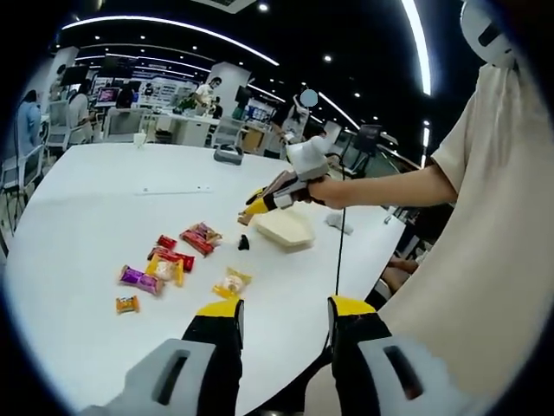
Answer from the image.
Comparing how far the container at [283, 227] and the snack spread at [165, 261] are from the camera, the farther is the container.
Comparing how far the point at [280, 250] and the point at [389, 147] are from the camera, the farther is the point at [389, 147].
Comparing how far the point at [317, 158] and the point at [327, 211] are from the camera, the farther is the point at [327, 211].
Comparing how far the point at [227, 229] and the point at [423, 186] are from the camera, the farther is the point at [227, 229].
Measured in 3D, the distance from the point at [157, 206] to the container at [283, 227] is 389 millimeters.
